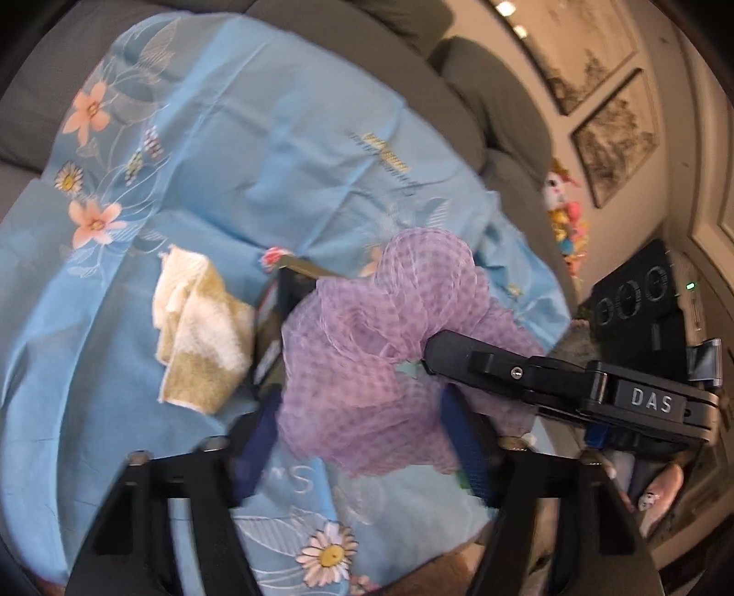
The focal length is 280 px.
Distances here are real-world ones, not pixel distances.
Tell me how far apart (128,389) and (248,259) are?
0.878ft

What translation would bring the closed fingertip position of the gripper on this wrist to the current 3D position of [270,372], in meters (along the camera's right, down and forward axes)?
(-0.082, 0.018, 0.104)

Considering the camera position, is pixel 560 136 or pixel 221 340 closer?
pixel 221 340

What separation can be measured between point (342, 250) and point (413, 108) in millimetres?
347

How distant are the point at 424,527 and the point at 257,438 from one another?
1.014ft

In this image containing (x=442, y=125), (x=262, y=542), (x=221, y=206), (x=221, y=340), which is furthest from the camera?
(x=442, y=125)

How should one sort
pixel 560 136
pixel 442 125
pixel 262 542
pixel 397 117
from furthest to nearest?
pixel 560 136
pixel 442 125
pixel 397 117
pixel 262 542

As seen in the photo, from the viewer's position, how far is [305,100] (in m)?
0.318

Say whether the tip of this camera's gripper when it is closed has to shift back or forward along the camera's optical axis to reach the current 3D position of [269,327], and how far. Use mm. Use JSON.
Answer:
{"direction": "forward", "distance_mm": 134}

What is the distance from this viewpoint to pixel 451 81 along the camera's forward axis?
0.517m

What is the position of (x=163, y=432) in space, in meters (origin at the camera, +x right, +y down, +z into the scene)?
(-0.169, 0.100, 0.178)

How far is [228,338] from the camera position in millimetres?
254

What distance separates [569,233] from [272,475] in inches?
59.17

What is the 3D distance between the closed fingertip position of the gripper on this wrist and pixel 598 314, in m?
0.163

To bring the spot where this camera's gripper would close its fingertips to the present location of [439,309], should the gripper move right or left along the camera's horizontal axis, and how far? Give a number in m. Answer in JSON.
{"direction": "right", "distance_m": 0.032}

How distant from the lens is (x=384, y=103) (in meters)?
0.382

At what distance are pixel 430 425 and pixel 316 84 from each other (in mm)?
446

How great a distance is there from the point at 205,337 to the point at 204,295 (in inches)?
1.94

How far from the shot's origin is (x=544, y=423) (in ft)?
2.941

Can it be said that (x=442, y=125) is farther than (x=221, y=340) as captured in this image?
Yes

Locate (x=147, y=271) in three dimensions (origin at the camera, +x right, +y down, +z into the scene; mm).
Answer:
(-260, -50, 263)

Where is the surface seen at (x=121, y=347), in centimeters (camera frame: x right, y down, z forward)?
(-22.8, 3.2, 19.2)

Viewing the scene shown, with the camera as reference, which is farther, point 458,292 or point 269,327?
point 269,327

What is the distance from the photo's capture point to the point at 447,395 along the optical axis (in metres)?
0.103

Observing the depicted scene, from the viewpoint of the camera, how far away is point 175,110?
251 mm

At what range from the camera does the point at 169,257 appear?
0.269 metres

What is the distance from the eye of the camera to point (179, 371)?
212 mm
